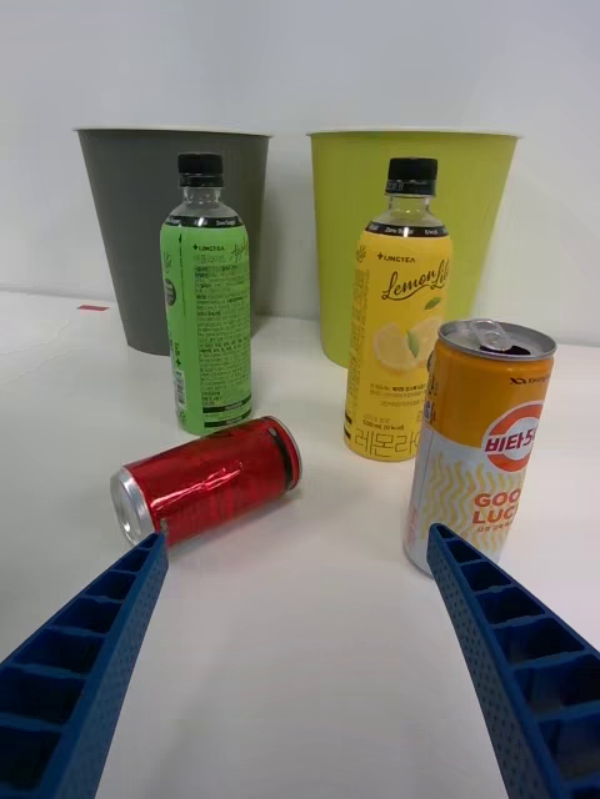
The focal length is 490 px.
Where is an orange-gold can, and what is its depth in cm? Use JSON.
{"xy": [484, 401], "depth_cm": 21.2}
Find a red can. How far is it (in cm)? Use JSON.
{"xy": [190, 490], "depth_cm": 26.4}
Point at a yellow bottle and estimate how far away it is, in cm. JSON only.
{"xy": [403, 267], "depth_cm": 30.2}
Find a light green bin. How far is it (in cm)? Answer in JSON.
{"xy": [349, 179], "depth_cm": 43.4}
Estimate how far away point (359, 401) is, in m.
0.355
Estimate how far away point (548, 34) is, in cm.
48.8
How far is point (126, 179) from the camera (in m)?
0.445
